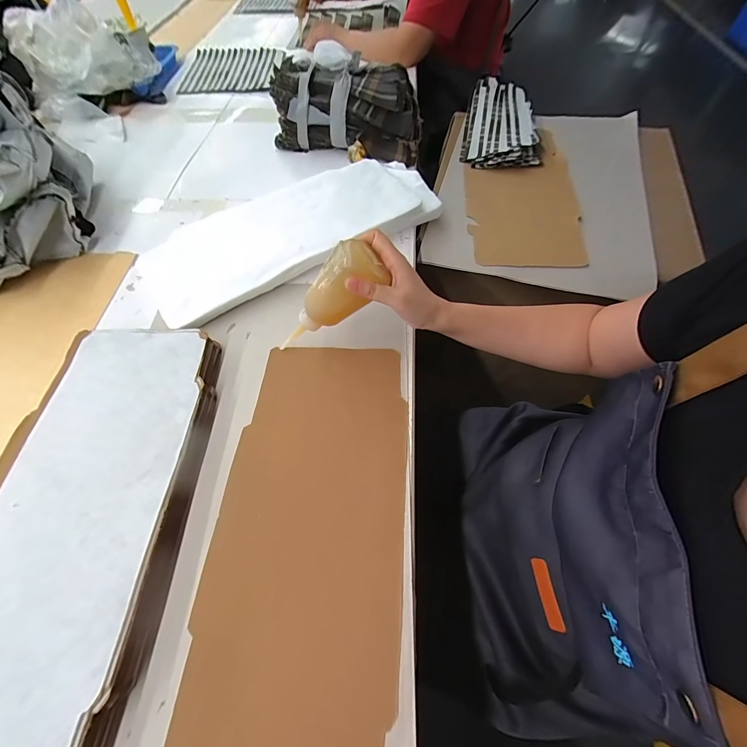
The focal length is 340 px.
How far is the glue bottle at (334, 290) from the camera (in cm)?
40.3
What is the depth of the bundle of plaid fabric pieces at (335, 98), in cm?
67.2
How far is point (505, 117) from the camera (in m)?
0.71
